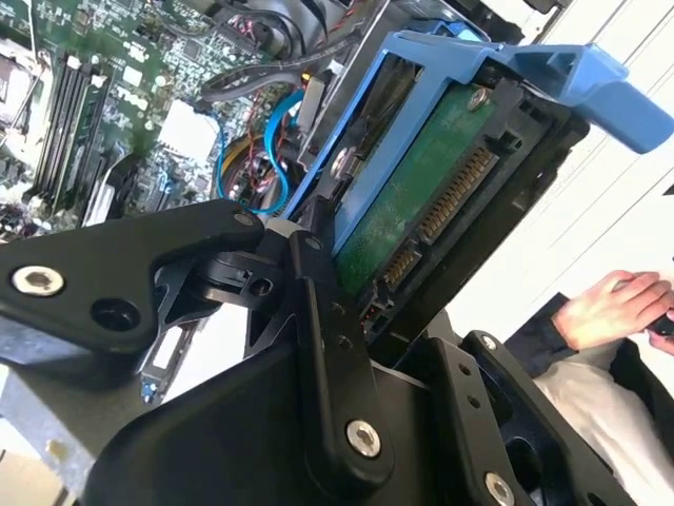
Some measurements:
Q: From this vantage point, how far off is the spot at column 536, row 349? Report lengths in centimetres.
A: about 65.1 cm
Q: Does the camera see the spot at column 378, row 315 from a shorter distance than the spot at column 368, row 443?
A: no
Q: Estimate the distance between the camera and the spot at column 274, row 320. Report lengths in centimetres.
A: about 10.3 cm
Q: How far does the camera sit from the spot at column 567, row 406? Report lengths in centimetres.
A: about 70.7 cm
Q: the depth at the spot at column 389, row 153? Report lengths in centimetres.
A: about 12.3 cm
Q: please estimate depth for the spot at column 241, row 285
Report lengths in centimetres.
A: about 10.6 cm
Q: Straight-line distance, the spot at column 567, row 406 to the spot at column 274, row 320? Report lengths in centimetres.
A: about 77.2 cm
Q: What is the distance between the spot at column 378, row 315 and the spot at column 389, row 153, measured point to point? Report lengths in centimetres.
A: about 4.8 cm
